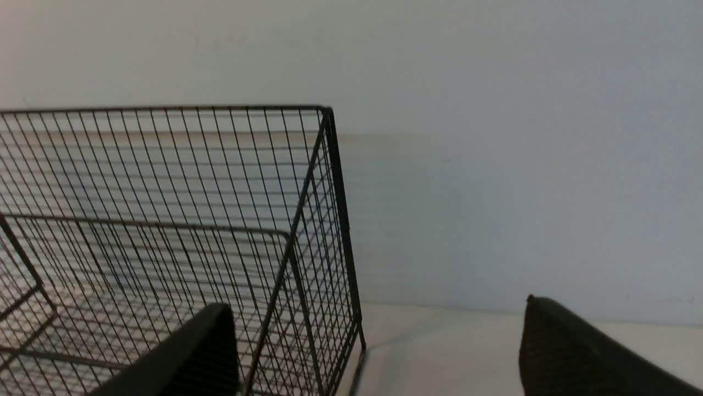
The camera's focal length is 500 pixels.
Prompt: Kindly provide the distance between point (103, 241) and point (517, 100).
a. 0.216 metres
b. 0.105 metres
c. 0.909 metres
d. 0.443 metres
Response: d

Prompt: Guess how far point (662, 312) is from the lens.
a. 0.914 metres
b. 0.449 metres
c. 1.861 metres
d. 3.792 metres
Response: b

Prompt: Give me the depth of point (595, 275).
a. 0.443 metres
b. 0.278 metres
c. 0.706 metres
Response: a

Prompt: Which is the closer of the two, point (257, 83) or point (20, 213)?
a. point (257, 83)
b. point (20, 213)
Response: a

Prompt: Depth ordering question: point (103, 241) in front of point (517, 100) relative to the camera?
a. Yes
b. No
Response: b

Prompt: the depth at point (587, 135)?
a. 0.370 metres
b. 0.220 metres
Response: a

